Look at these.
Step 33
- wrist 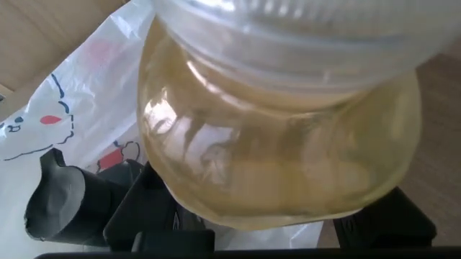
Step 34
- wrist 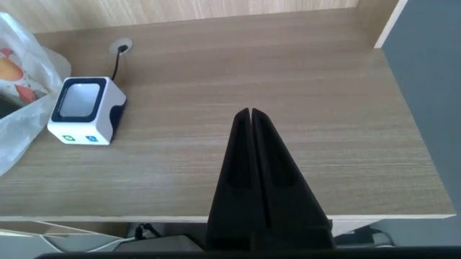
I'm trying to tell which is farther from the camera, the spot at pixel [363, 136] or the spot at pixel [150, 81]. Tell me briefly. The more distant is the spot at pixel [150, 81].
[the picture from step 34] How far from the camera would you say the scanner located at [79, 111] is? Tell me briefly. The scanner located at [79, 111] sits about 39.9 centimetres away.
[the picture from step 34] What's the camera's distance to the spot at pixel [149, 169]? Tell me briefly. It's 39.3 centimetres away.
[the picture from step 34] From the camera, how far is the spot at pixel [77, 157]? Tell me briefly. Depth: 41.5 centimetres.
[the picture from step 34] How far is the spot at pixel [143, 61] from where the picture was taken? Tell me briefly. Its depth is about 53.1 centimetres.
